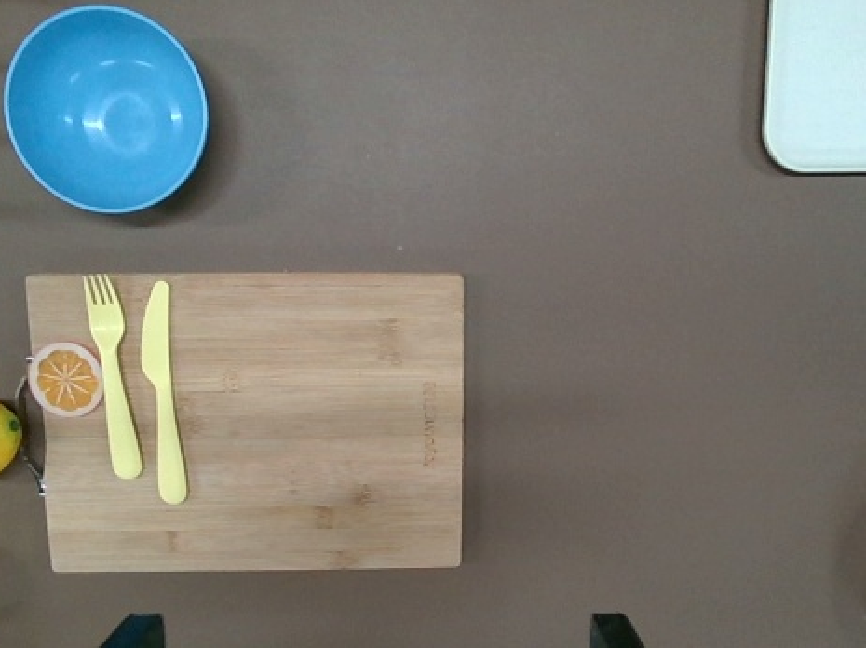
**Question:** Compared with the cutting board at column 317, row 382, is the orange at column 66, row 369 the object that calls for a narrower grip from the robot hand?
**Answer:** yes

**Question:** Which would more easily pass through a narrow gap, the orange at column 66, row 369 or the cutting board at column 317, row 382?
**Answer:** the orange

